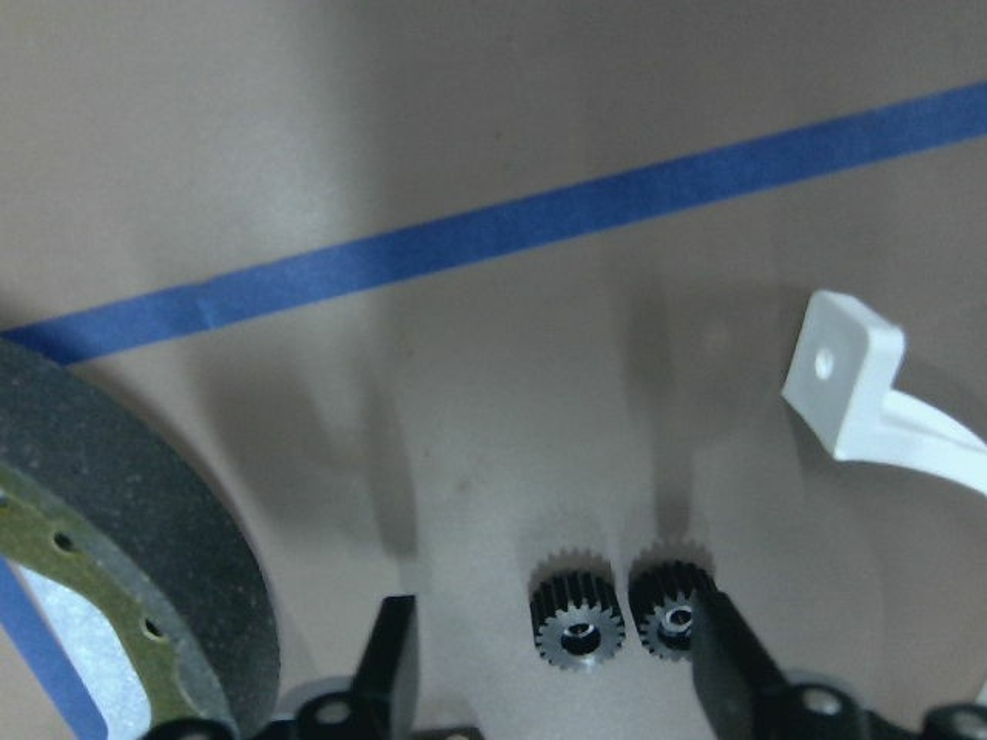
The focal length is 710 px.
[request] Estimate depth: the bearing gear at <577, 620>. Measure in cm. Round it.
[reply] Approximately 17 centimetres
